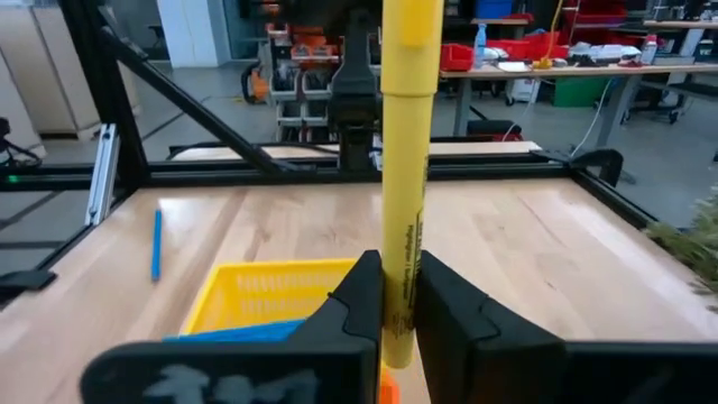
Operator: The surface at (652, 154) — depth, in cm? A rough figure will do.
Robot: 287
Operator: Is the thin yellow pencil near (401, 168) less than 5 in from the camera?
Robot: yes
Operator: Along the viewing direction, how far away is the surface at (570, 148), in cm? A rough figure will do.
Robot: 284
